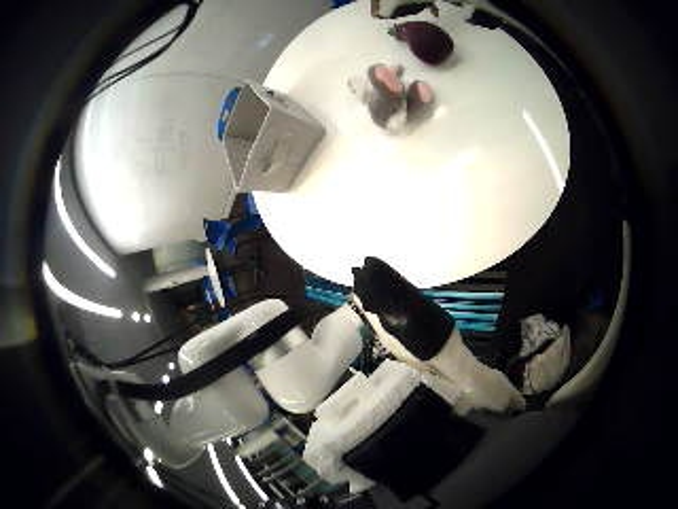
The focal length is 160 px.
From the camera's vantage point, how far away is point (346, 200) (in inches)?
13.70

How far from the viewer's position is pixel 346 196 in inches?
13.61

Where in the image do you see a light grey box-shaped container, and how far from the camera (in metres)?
(278, 141), 0.297 metres

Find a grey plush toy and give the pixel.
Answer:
(395, 94)

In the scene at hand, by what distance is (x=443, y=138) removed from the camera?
199 mm

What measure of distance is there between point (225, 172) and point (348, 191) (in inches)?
112.62

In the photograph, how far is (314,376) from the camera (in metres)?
0.178

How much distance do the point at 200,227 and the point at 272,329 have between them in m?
4.261

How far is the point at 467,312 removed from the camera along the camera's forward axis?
0.910 ft

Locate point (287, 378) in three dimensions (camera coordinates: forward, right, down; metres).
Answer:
(0.166, -0.064, 0.164)

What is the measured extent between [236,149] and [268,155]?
10.02 inches

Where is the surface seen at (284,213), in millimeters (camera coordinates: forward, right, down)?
(502, -169, -124)

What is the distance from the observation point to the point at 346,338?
22.8 centimetres

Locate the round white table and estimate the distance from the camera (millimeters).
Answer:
(465, 200), 205 millimeters

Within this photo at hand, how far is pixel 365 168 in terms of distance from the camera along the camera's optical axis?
303 millimetres

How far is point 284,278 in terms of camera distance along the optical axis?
2.110m

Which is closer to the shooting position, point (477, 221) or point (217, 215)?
point (477, 221)

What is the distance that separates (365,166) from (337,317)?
29.3cm

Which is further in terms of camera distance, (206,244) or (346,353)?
(206,244)

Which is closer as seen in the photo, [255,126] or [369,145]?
[369,145]

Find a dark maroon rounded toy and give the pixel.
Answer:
(424, 41)
